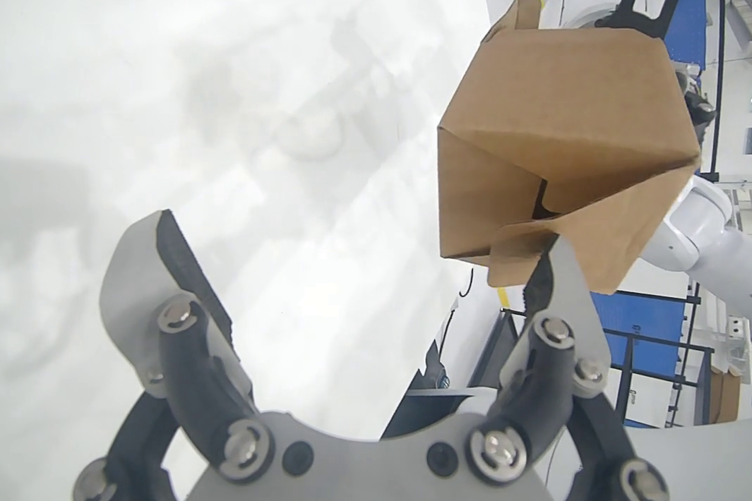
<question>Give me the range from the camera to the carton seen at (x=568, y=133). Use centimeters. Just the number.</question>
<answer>10.7</answer>
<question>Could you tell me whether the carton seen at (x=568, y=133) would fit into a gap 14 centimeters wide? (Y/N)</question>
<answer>Y</answer>
